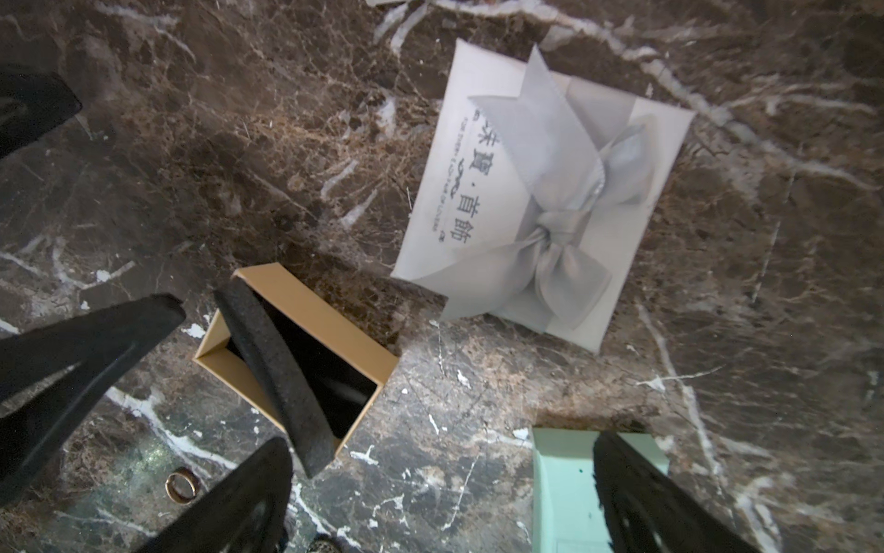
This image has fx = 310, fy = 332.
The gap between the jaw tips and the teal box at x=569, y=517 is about 3.1 in.
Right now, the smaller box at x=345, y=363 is 2.3 in from the gripper tips.
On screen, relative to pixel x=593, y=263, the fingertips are lower.
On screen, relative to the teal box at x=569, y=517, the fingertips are higher.
